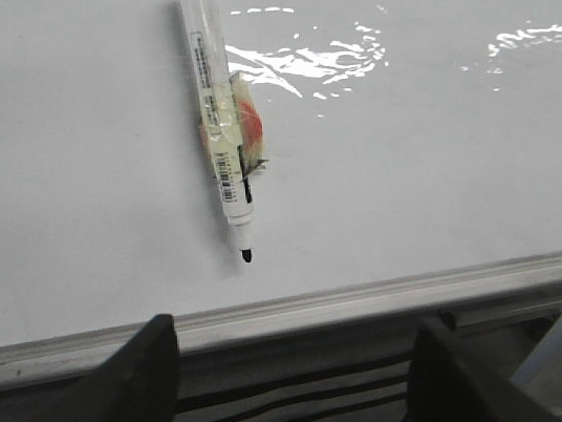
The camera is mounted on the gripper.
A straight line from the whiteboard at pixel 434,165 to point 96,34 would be 18.2 centimetres long.
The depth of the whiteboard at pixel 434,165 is 28.2 centimetres.
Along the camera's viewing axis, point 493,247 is 30.2 centimetres out.
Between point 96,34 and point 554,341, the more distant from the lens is point 554,341.
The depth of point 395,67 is 26.6 centimetres.
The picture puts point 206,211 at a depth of 26.1 centimetres.
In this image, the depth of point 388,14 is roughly 26.0 centimetres.
